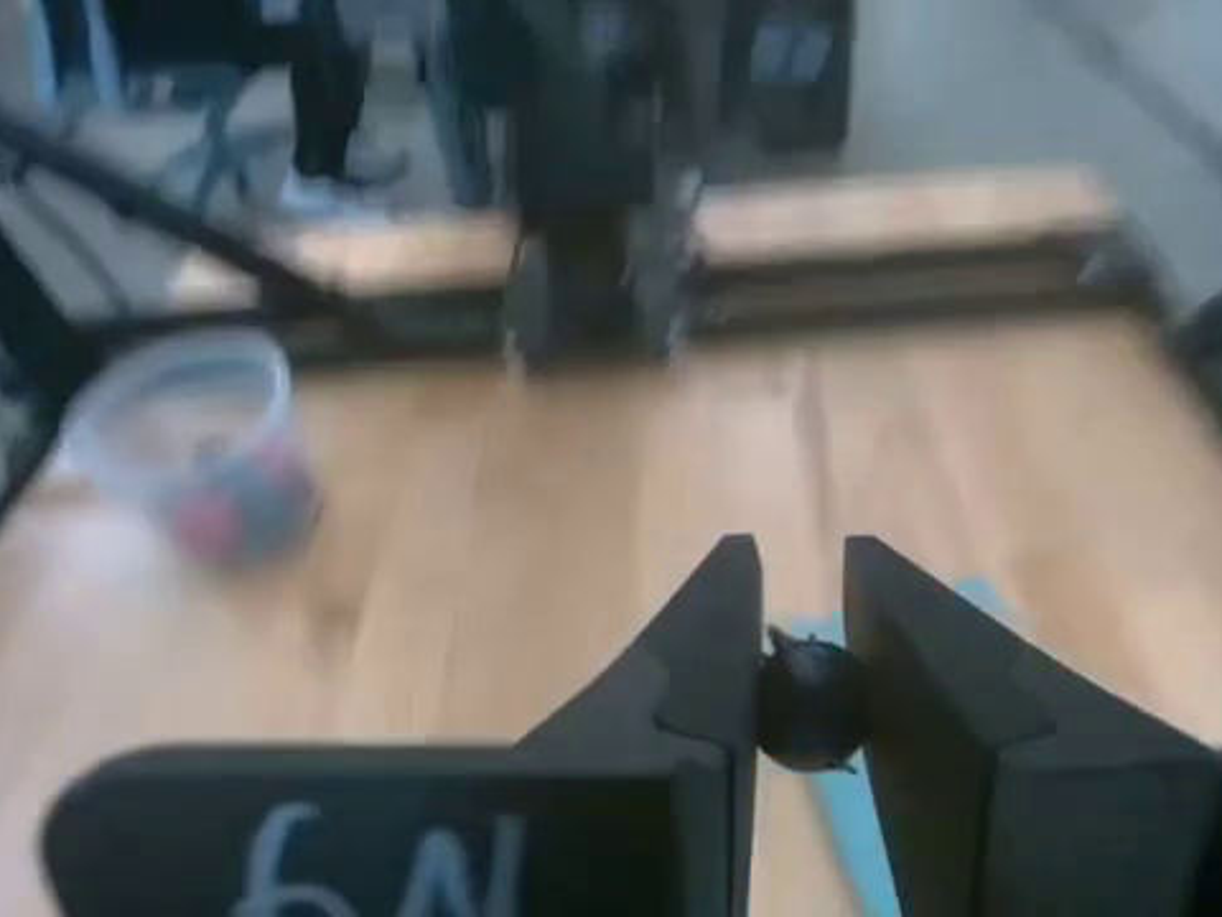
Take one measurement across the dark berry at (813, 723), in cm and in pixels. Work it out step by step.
True size ≈ 1.4 cm
Edge pixels: (813, 638), (813, 770)
Apparent size = 770 - 638 = 132 px
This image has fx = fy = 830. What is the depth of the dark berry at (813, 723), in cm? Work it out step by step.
Distance from the camera = focal length · true size / apparent size = 830 · 1.4 / 132 = 8.8 cm
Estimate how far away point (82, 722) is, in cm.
38.6
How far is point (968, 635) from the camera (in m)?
0.078
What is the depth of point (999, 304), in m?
0.550
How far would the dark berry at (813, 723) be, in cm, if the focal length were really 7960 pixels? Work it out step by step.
Distance from the camera = focal length · true size / apparent size = 7960 · 1.4 / 132 = 84.4 cm
